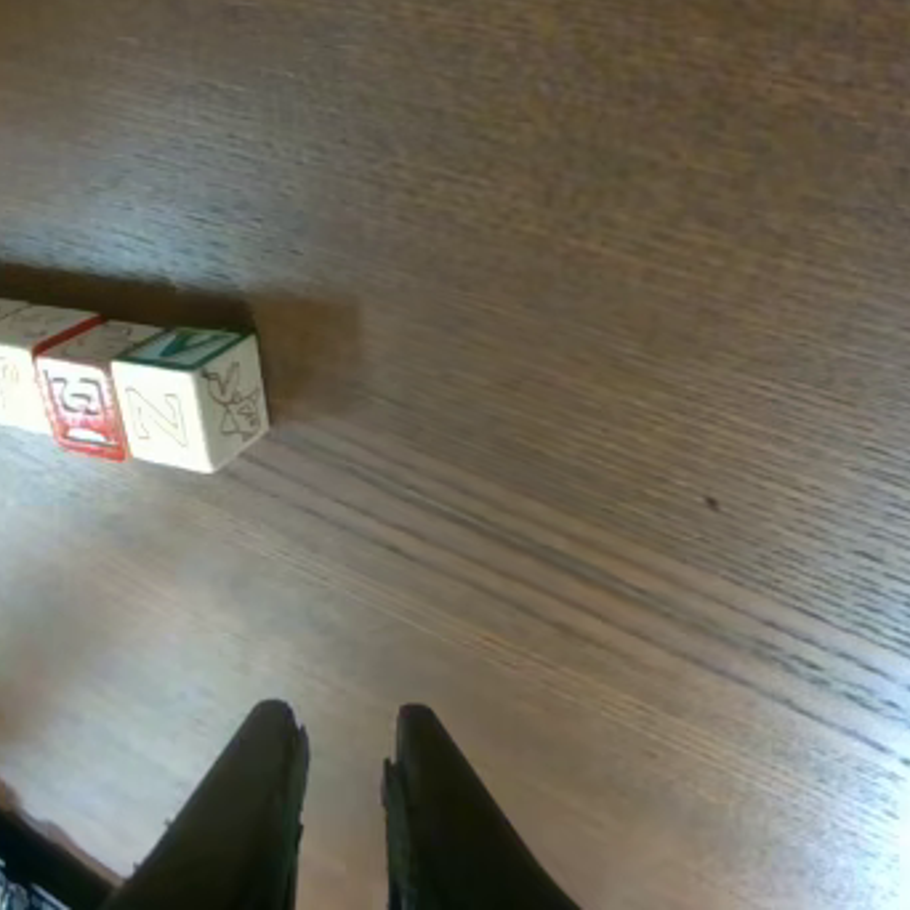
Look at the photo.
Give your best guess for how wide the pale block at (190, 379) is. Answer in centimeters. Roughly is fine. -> roughly 4 cm
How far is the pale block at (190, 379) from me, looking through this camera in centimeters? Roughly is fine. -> Somewhere near 22 cm.
